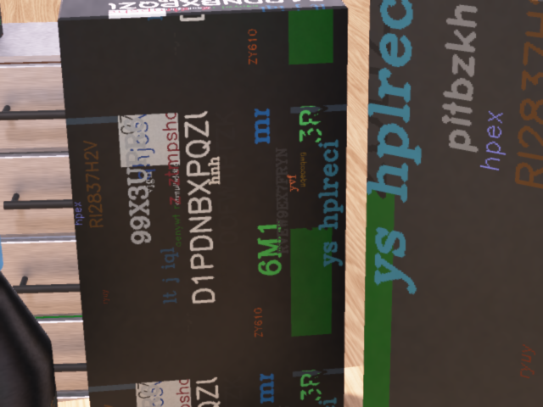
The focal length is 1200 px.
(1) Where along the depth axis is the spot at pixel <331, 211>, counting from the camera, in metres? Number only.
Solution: 0.427
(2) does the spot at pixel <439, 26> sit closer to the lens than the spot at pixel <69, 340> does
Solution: yes
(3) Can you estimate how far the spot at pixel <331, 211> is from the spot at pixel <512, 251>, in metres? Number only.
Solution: 0.113
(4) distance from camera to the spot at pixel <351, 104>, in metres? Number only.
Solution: 3.135
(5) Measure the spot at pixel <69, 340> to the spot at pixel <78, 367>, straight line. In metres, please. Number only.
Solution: 0.043
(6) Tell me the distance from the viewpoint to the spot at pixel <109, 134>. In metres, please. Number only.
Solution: 0.406
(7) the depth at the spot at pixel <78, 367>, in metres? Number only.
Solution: 1.544
